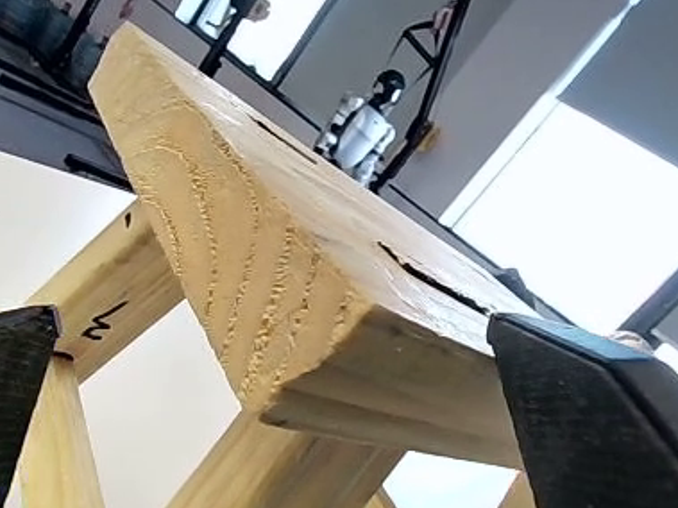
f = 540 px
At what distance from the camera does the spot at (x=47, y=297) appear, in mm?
190 millimetres
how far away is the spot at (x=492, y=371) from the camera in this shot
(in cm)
10.2 centimetres
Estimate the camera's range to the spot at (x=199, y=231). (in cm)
10.6 centimetres
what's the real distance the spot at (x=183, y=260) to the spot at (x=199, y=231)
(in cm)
0.7 centimetres
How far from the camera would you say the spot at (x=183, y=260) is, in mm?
106 millimetres
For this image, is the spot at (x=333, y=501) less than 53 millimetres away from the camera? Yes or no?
no
